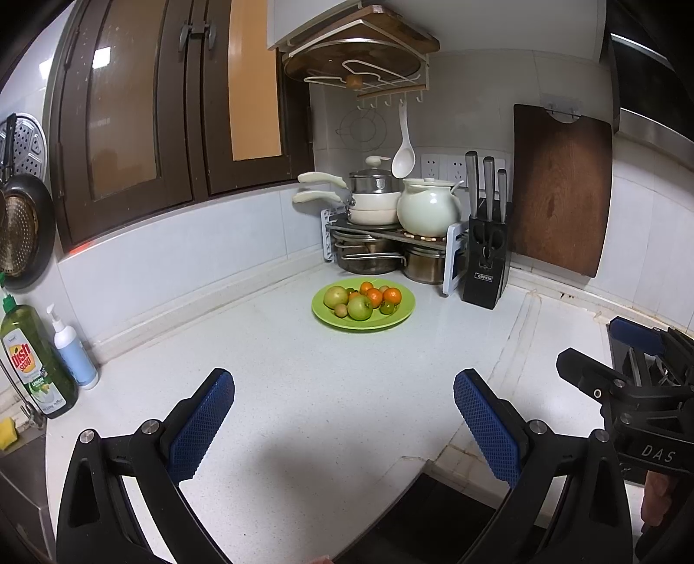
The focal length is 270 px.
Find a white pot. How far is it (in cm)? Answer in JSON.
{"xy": [427, 204], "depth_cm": 53.8}
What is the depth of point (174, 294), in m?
0.532
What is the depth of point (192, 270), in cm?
55.5
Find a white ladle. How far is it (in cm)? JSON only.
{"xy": [403, 161], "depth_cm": 62.8}
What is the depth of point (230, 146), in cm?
57.9
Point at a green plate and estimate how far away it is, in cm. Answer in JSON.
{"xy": [377, 322], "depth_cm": 50.8}
